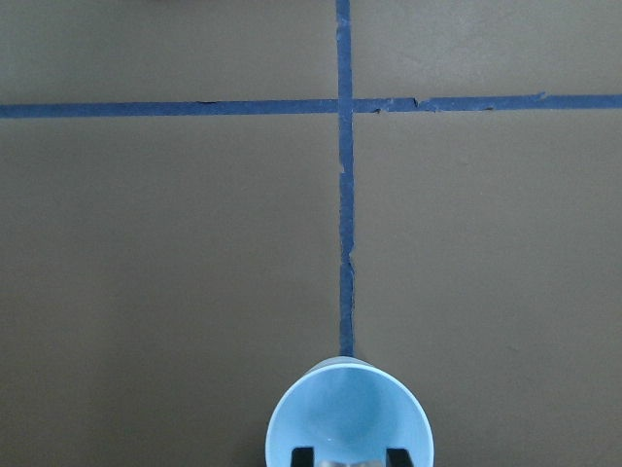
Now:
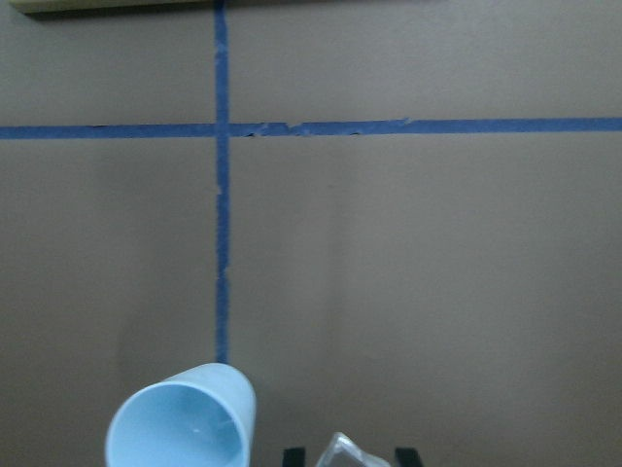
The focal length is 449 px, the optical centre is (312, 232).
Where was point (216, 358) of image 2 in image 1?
[341, 351]
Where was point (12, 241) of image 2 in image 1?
[113, 225]
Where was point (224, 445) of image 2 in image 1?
[359, 448]
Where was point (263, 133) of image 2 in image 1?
[390, 109]
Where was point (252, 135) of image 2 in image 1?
[378, 111]
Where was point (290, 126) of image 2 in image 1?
[418, 102]
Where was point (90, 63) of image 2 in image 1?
[202, 36]
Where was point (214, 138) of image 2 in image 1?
[337, 114]
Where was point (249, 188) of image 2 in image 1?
[375, 166]
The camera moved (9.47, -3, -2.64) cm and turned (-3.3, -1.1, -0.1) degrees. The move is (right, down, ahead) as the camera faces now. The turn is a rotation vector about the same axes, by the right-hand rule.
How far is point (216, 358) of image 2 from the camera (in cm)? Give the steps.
Match in image 1: (341, 351)
Lens distortion: small
Without the rotation = (341, 351) rotated by (3.3, 1.1, 0.1) degrees = (349, 324)
Disparity in x = 349 - 216 = 133 px
Pixels from centre = 349 - 312 = 37 px
Depth = (focal length · move right - pixels from centre · move ahead) / disparity = (449 · 9.47 - 37 · (-2.64)) / 133 = (4252.03 - (-97.68)) / 133 = 4349.71 / 133 = 32.7 cm
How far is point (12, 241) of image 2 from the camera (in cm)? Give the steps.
Match in image 1: (113, 225)
Lens distortion: small
Without the rotation = (113, 225) rotated by (3.3, 1.1, 0.1) degrees = (123, 199)
Disparity in x = 123 - 12 = 111 px
Pixels from centre = 123 - 312 = -189 px
Depth = (focal length · move right - pixels from centre · move ahead) / disparity = (449 · 9.47 - (-189) · (-2.64)) / 111 = (4252.03 - 498.96) / 111 = 3753.07 / 111 = 33.8 cm
